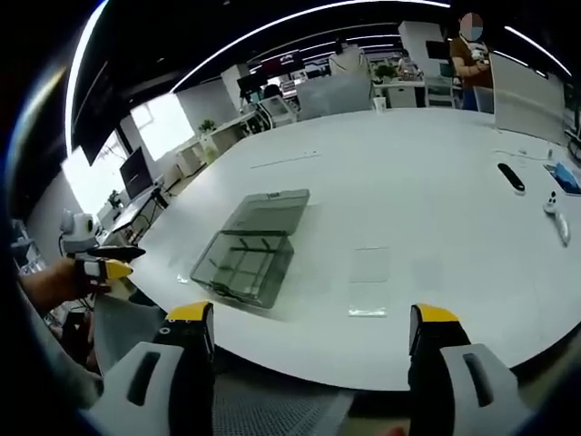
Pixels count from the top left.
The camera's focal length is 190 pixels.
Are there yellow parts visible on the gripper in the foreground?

Yes, there are.

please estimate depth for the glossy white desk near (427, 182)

35 cm

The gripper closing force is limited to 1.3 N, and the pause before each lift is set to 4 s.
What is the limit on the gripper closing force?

1.3 N

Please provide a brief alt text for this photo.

A wide-angle gripper view shows an open translucent box on a white table in an office.

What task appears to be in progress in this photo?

Tabletop object handling with grippers

